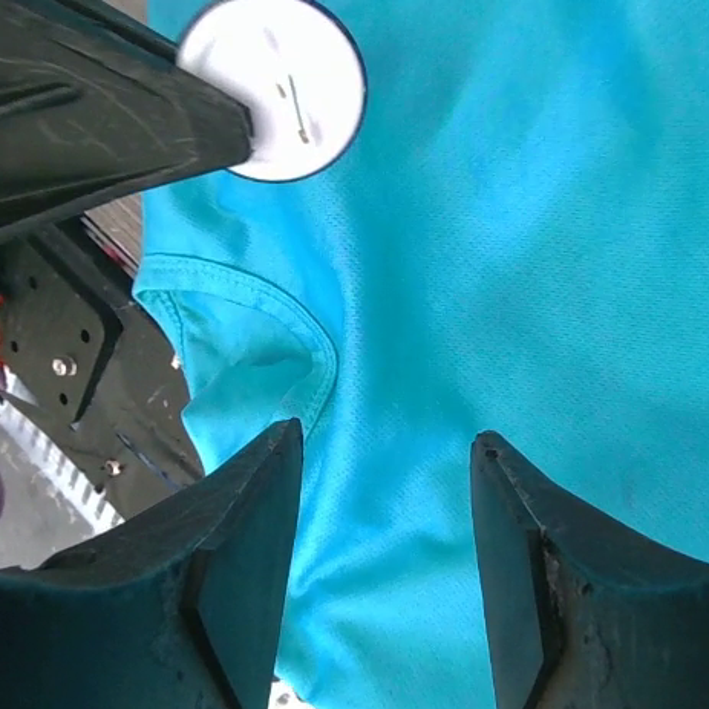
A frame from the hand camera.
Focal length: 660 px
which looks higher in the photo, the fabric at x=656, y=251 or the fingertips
The fabric at x=656, y=251.
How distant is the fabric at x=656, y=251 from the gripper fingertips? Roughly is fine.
Approx. 10 centimeters.
